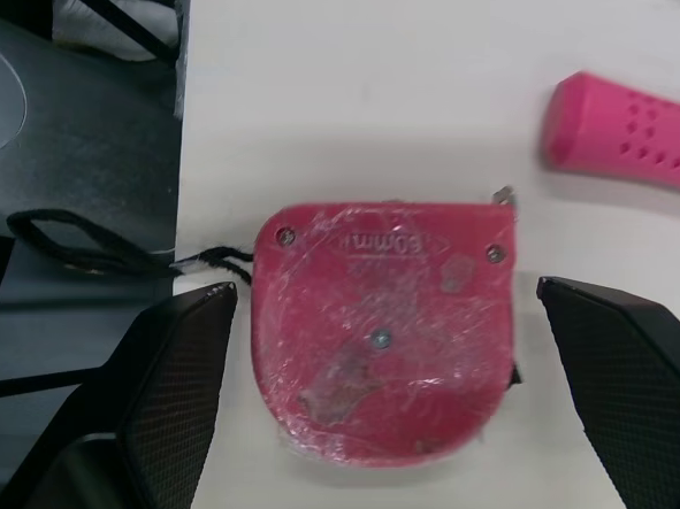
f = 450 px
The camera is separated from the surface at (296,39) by 12.2 centimeters.
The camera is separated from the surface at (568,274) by 11.5 centimeters.
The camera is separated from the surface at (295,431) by 8.9 centimeters.
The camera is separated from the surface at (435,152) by 11.9 centimeters.
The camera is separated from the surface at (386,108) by 12.0 centimeters.
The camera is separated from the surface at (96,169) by 21.5 centimeters.
